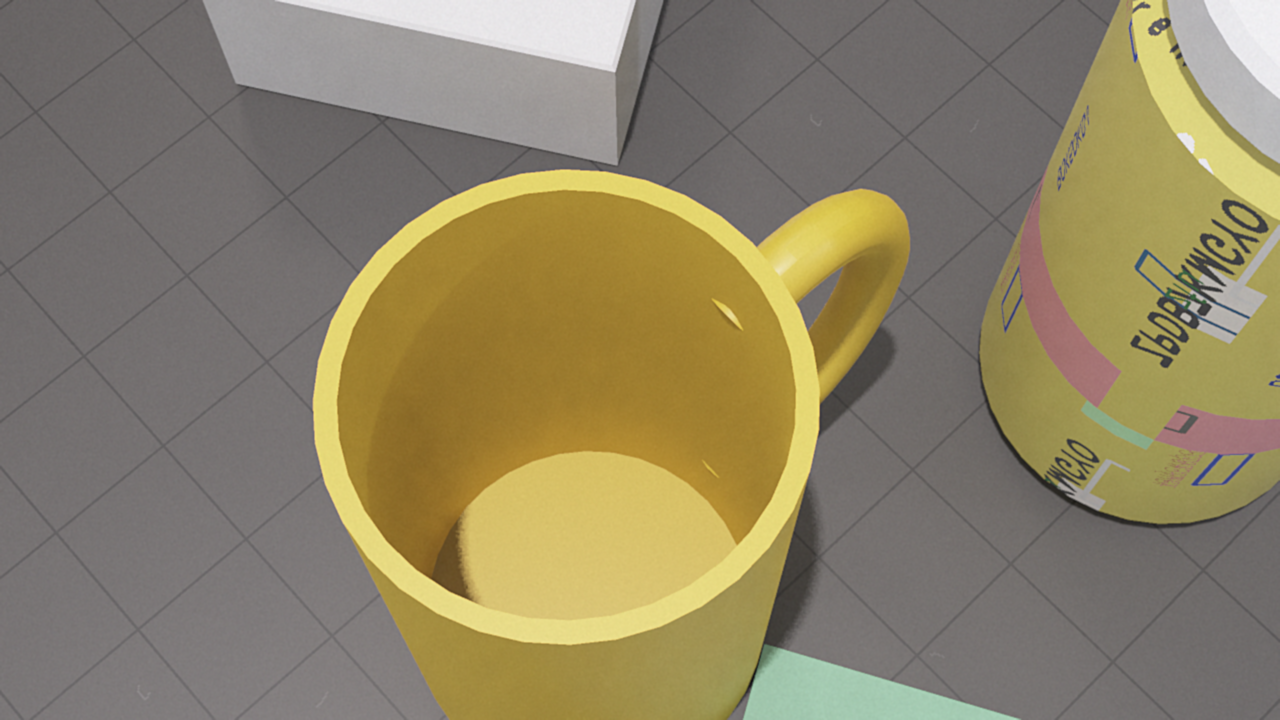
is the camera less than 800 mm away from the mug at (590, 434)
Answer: Yes
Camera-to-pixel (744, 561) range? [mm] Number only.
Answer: 229
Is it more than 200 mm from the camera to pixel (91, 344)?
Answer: Yes
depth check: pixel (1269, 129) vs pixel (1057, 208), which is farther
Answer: pixel (1057, 208)
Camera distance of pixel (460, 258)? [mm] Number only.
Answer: 258
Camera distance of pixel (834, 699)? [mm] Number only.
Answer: 329
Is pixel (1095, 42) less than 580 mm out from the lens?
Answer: Yes
